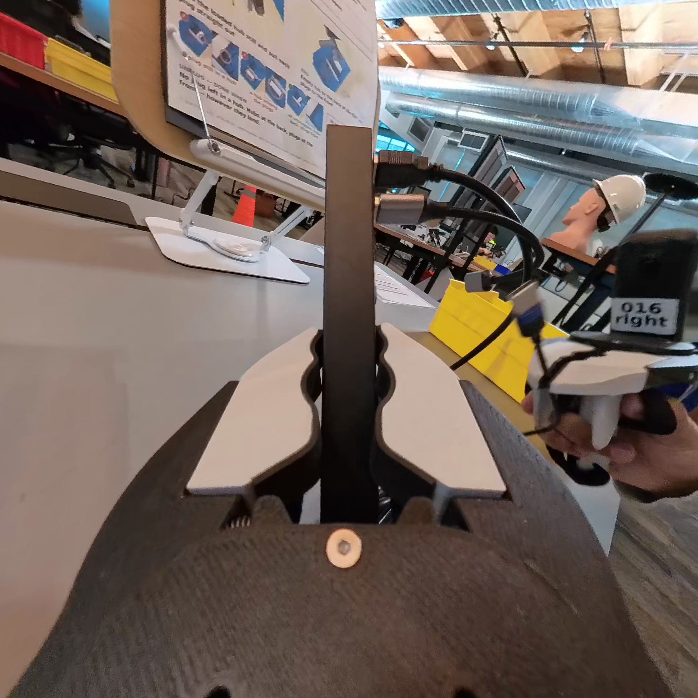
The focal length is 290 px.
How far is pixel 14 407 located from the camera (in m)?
0.155

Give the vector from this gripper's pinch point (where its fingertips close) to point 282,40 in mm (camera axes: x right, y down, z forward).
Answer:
(-75, -343, 190)

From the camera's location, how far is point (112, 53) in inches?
9.76

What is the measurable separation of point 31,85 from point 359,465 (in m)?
1.905

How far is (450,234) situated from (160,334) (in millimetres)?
3792

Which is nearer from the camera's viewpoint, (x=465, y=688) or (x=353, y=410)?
(x=465, y=688)

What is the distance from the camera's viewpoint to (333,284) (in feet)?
0.390

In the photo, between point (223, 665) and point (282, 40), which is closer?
point (223, 665)

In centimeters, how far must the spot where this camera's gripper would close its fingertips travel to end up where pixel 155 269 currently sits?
30.0

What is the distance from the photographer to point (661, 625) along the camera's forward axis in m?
1.147

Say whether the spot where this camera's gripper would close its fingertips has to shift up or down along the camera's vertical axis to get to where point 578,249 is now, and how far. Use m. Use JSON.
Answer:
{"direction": "up", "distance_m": 0.508}

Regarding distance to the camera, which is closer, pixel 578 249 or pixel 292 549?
pixel 292 549

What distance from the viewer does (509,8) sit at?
96.73 inches

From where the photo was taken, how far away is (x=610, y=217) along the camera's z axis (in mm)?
1438

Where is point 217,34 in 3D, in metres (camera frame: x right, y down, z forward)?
(-0.130, -0.311, 0.290)

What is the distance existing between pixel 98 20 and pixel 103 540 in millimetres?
5519

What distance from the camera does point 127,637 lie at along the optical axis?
41 millimetres

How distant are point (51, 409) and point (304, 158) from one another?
0.372 meters

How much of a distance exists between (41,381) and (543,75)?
6567mm

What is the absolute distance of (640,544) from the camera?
1542mm

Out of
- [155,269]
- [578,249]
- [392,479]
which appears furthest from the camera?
[578,249]

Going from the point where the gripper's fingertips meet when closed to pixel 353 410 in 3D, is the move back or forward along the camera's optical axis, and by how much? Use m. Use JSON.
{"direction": "back", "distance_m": 0.033}

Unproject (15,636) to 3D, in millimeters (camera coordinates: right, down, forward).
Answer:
(-111, 96, 98)

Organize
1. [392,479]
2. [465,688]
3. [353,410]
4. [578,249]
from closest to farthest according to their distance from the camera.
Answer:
1. [465,688]
2. [392,479]
3. [353,410]
4. [578,249]

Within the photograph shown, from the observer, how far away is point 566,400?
22.5 centimetres

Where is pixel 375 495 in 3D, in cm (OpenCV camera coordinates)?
(1.0, 5.4, 10.7)

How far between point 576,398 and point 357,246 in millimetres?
218
